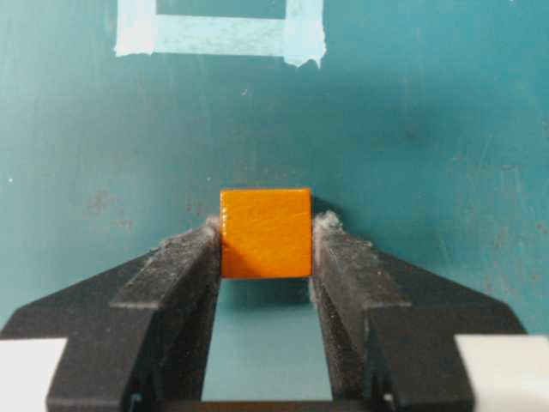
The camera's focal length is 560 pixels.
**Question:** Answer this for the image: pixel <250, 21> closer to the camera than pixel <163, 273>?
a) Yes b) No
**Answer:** b

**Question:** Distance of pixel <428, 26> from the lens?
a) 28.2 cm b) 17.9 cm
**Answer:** b

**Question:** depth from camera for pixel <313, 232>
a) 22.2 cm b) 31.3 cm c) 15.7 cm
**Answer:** c

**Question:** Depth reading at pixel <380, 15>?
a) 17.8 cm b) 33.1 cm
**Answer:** a

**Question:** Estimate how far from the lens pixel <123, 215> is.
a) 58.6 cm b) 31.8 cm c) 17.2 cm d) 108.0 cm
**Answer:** c

